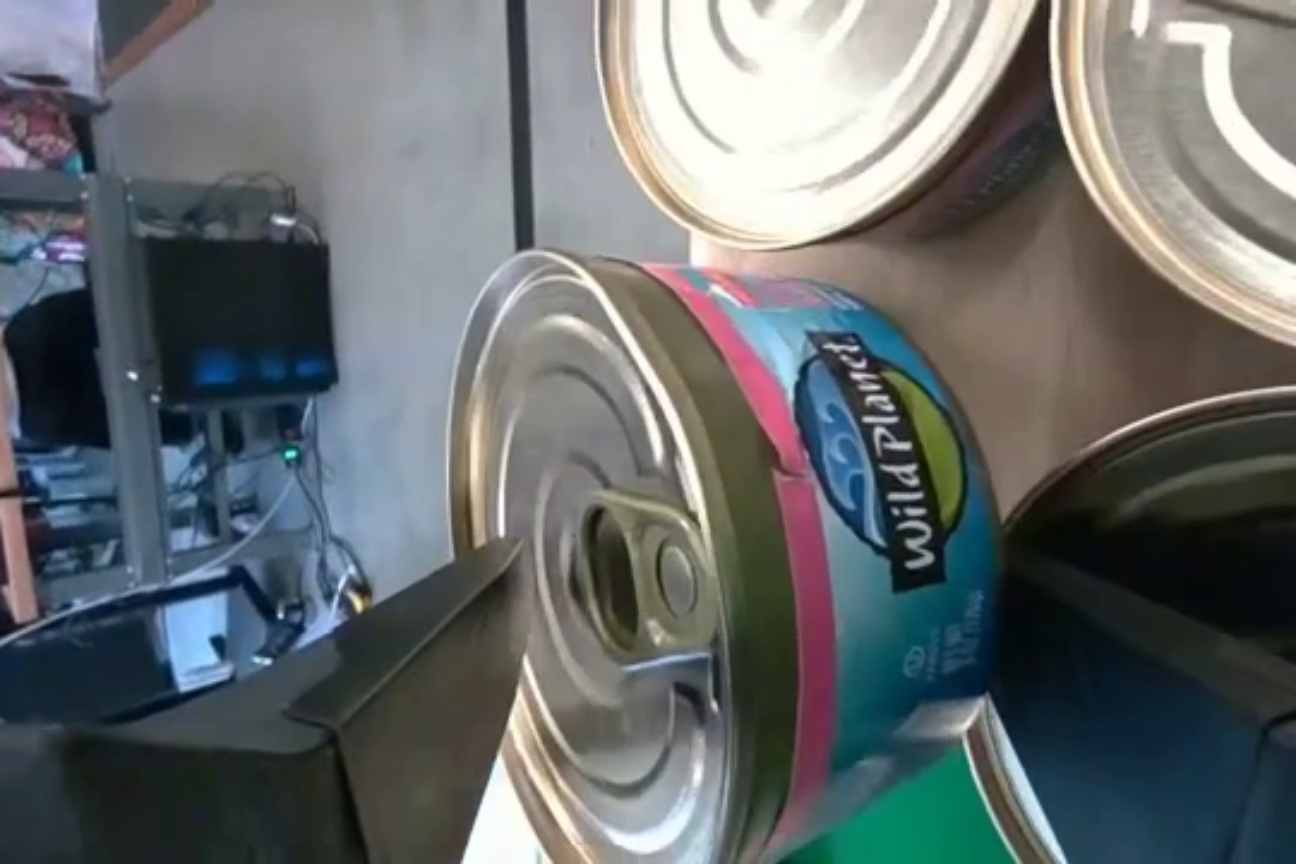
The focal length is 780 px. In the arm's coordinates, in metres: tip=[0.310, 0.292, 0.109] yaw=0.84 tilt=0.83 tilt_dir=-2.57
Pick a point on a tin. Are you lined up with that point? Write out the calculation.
Tin: at (728, 553)
Spot straight below the gripper: (756, 575)
Error right in the image ≈ 0.013 m, ignoring height (the point only appears left of the landing spot because of the viewpoint)
Error up in the image ≈ 0.010 m
Image right, in the arm's axes = (cos(yaw), sin(yaw)) = (cos(0.84), sin(0.84)) = (0.667, 0.745)
Image up, in the arm's axes = (-sin(yaw), cos(yaw)) = (-0.745, 0.667)
Move = error right × image right + error up × image up = 0.013 × (0.667, 0.745) + 0.010 × (-0.745, 0.667) = (0.001, 0.016) m
Goal = tip + move = (0.310, 0.292) + (0.001, 0.016) = (0.311, 0.308) m
Length of the move = √(0.001² + 0.016²) = 0.016 m
Lined up (within 0.02 m)? 0.016 < 0.02, so yes
